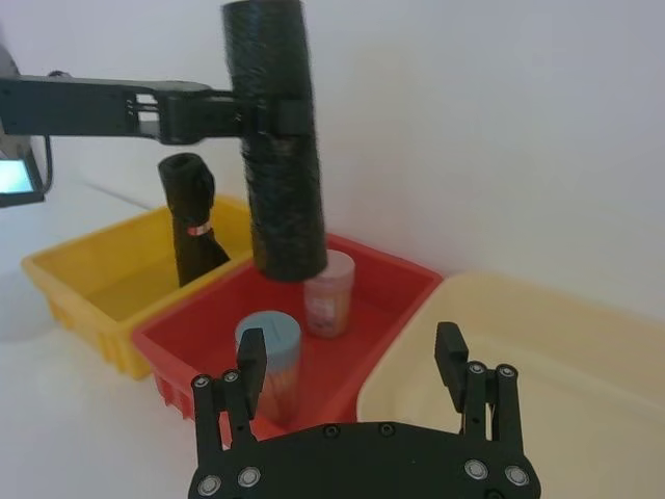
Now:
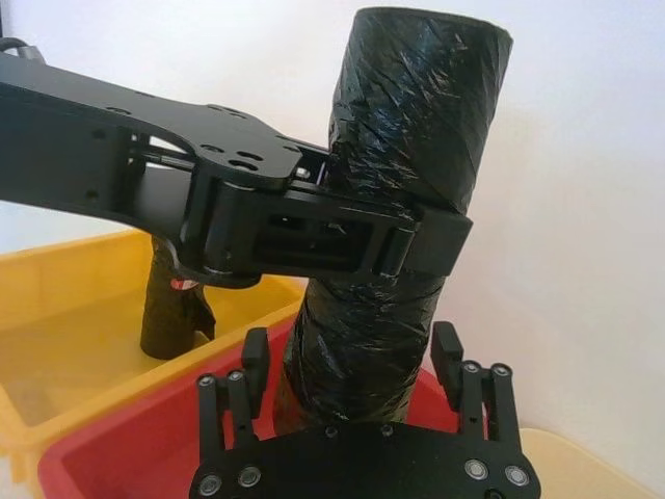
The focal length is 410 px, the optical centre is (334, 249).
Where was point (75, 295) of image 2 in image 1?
[124, 265]
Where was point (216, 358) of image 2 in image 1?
[229, 273]
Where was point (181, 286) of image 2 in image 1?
[196, 232]
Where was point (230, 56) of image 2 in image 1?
[192, 60]
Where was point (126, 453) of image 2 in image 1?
[182, 338]
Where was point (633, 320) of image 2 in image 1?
[513, 173]
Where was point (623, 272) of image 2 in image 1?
[496, 140]
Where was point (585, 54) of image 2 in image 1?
out of view
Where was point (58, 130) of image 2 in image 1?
[103, 101]
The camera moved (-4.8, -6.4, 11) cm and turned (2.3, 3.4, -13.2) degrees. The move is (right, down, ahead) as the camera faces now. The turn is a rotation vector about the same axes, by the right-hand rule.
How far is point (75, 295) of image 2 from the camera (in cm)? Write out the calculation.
In image 1: (124, 265)
Lens distortion: small
With the camera's turn undone = (124, 265) rotated by (-2.3, -3.4, 13.2) degrees = (93, 229)
Parallax in y = 229 - 295 = -66 px
Pixels from centre = 229 - 249 = -20 px
Depth = (focal length * move down - pixels from centre * move ahead) / parallax = (410 * (-6.4) - (-20) * 11) / (-66) = (-2624 - (-220)) / (-66) = -2404 / (-66) = 36.4 cm
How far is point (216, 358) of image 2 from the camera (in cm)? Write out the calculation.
In image 1: (229, 273)
Lens distortion: small
With the camera's turn undone = (229, 273) rotated by (-2.3, -3.4, 13.2) degrees = (198, 262)
Parallax in y = 262 - 358 = -96 px
Pixels from centre = 262 - 249 = 13 px
Depth = (focal length * move down - pixels from centre * move ahead) / parallax = (410 * (-6.4) - 13 * 11) / (-96) = (-2624 - 143) / (-96) = -2767 / (-96) = 28.8 cm
